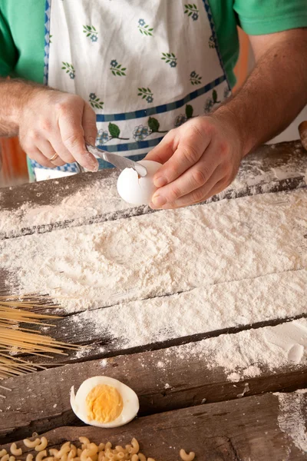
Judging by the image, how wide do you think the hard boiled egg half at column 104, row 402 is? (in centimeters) 4 centimeters
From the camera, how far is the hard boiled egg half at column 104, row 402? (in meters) 0.65 meters
